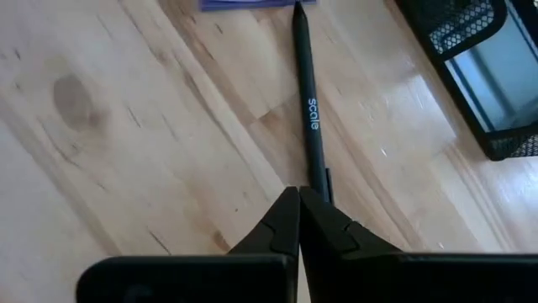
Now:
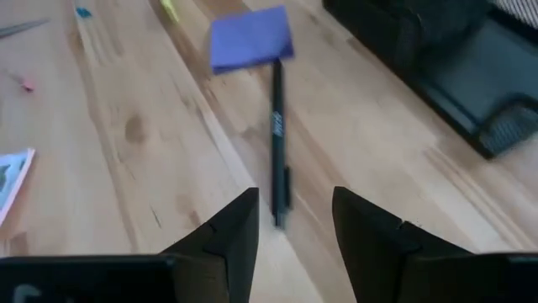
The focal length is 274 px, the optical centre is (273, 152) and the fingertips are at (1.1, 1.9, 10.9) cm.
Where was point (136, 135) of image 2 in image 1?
[83, 114]
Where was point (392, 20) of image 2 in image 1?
out of view
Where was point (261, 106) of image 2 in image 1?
[280, 77]
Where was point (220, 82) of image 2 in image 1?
[213, 28]
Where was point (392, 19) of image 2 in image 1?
out of view
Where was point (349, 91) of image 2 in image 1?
[381, 66]
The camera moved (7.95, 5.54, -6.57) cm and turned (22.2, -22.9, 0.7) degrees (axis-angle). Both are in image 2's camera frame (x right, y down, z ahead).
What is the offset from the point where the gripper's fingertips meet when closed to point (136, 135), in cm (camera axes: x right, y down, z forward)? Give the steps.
Same point in image 1: (83, 114)
Lens distortion: small
With the camera's turn undone = (83, 114) rotated by (-22.2, 22.9, -0.7) degrees = (214, 222)
Shift in y = 222 - 135 = 87 px
Pixels from centre = 222 - 152 = 70 px
Depth = (focal length * move down - pixels from centre * move ahead) / shift = (274 * 5.54 - 70 * (-6.57)) / 87 = (1517.96 - (-459.9)) / 87 = 1977.86 / 87 = 22.7 cm
Right of the camera = (x - centre x) * depth / focal length = (136 - 273) * 22.7 / 274 = -11.3 cm
Down from the camera = (y - centre y) * depth / focal length = (135 - 152) * 22.7 / 274 = -1.4 cm
Offset = (right, down, depth) - fingertips = (-11.3, -1.4, 22.7) - (1.1, 1.9, 10.9) = (-12.4, -3.3, 11.8) cm
Between the fingers? no
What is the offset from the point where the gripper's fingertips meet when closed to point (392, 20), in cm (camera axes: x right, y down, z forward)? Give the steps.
Same point in image 1: out of view, so can't triangulate
Depth ≈ 20.1 cm
Right of the camera = (x - centre x) * depth / focal length = (392 - 273) * 20.1 / 274 = 8.7 cm
Down from the camera = (y - centre y) * depth / focal length = (20 - 152) * 20.1 / 274 = -9.7 cm
Offset = (right, down, depth) - fingertips = (8.7, -9.7, 20.1) - (1.1, 1.9, 10.9) = (7.6, -11.6, 9.2) cm
Between the fingers? no
